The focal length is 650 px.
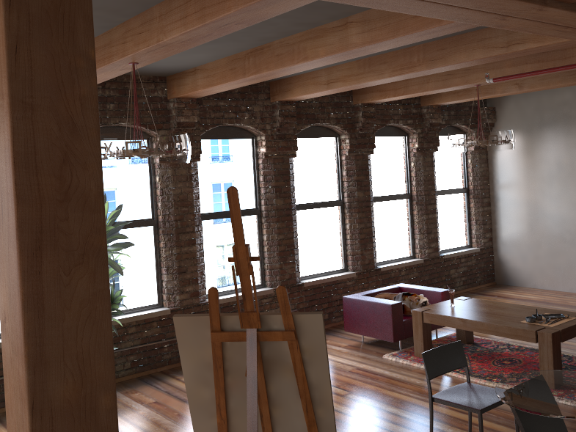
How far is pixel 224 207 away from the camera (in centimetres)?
837

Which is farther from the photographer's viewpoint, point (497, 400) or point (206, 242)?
point (206, 242)

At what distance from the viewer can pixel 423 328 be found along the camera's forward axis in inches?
287

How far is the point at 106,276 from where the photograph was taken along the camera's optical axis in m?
2.30

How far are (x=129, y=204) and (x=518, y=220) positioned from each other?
21.9 ft

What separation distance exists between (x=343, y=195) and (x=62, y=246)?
24.5 ft

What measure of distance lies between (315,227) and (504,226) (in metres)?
3.91

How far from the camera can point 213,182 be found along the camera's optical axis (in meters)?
8.26

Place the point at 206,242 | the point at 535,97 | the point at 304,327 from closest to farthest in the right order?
1. the point at 304,327
2. the point at 206,242
3. the point at 535,97

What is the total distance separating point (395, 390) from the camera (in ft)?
21.0

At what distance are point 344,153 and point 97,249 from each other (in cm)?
735

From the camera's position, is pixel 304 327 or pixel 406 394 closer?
pixel 304 327

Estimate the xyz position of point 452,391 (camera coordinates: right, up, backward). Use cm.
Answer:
(106, -113, -423)

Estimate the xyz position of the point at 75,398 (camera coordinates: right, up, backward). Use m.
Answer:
(-0.71, -0.61, -2.25)

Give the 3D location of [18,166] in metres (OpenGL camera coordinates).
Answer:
(-0.86, 0.16, -2.12)

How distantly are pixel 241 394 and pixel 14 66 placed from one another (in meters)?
1.77

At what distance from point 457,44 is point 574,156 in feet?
16.5

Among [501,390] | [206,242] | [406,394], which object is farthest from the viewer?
[206,242]

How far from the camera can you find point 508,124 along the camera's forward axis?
1092 cm

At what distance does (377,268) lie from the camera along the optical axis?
9.74m

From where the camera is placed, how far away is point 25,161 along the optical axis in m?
2.13

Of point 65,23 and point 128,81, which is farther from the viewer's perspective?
point 128,81

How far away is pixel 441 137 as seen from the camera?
35.7 ft
